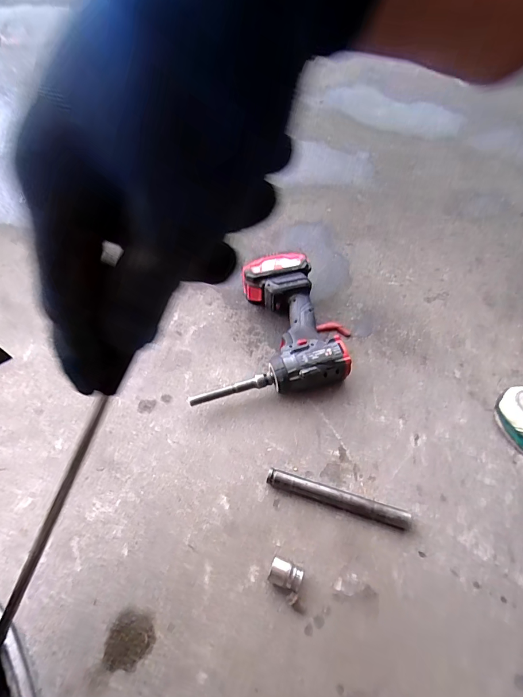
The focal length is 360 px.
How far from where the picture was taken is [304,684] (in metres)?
0.380

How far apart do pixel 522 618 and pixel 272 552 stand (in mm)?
285

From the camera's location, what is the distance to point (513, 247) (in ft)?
2.319

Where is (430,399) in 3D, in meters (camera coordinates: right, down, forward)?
(0.259, 0.078, 0.554)

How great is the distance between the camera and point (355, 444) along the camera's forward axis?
523 mm

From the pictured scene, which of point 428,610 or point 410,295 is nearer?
point 428,610

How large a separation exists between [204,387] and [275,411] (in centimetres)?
11.9

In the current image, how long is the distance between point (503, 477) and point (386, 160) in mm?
733

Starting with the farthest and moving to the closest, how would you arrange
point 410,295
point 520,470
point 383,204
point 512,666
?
point 383,204 > point 410,295 > point 520,470 > point 512,666

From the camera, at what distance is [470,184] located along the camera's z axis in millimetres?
785

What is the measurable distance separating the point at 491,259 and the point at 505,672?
63.4 centimetres

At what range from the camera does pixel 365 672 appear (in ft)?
1.257

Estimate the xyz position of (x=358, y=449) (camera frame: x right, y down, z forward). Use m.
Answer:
(0.139, 0.146, 0.519)

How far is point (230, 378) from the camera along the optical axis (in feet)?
1.907

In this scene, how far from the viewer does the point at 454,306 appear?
648mm

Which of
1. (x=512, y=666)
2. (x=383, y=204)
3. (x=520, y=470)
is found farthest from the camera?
(x=383, y=204)

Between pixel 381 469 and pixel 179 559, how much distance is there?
0.946 feet

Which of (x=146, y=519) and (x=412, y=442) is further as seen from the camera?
(x=412, y=442)

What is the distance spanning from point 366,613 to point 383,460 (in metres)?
0.182

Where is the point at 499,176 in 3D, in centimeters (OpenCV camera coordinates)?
(52.4, -37.9, 79.6)

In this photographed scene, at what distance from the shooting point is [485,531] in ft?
1.485

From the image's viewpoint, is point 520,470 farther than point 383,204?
No

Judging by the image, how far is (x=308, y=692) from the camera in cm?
37.6
